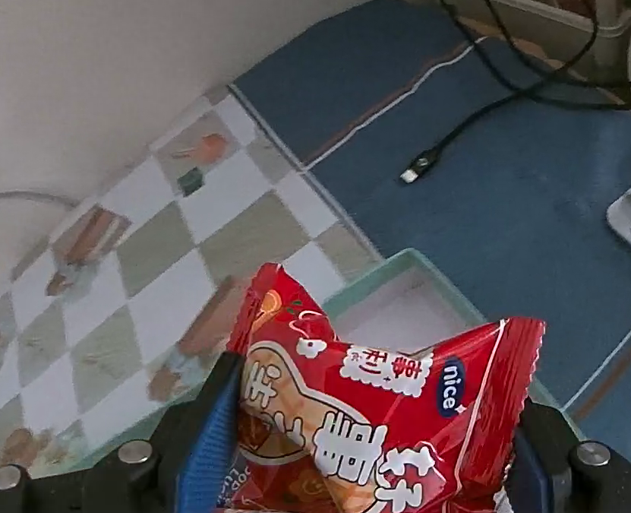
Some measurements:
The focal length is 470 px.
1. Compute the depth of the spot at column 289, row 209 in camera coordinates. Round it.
30cm
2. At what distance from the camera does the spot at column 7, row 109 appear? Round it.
33cm
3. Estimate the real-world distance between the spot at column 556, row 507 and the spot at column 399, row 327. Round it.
16cm
